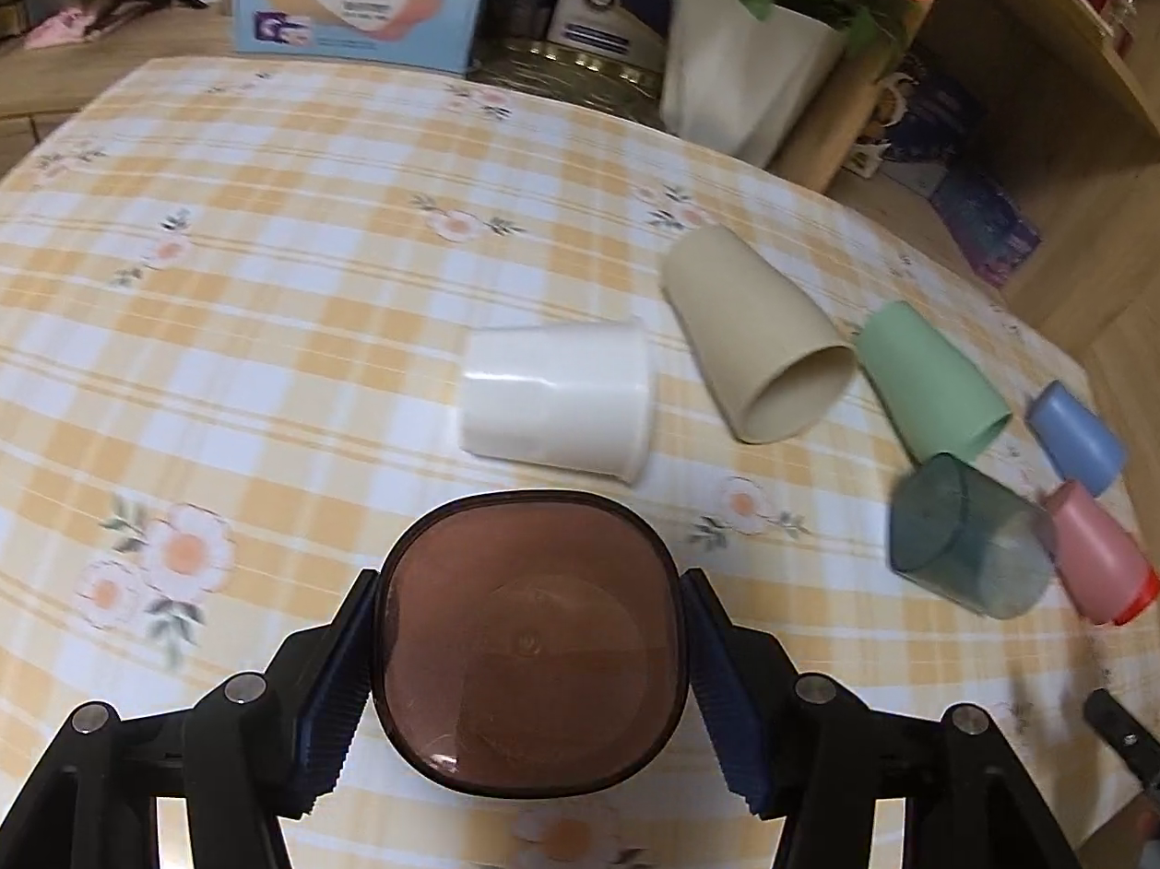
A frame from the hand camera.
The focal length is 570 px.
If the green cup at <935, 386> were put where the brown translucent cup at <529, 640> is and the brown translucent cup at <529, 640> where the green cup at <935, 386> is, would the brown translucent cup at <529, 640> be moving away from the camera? yes
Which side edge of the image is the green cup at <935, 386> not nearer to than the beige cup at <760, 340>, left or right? left
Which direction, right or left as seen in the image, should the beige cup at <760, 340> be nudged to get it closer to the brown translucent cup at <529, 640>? left
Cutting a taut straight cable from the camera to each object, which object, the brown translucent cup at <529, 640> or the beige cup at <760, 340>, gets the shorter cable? the brown translucent cup
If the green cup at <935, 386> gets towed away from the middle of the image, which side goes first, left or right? right
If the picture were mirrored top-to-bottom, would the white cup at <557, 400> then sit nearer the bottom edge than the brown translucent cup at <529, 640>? yes
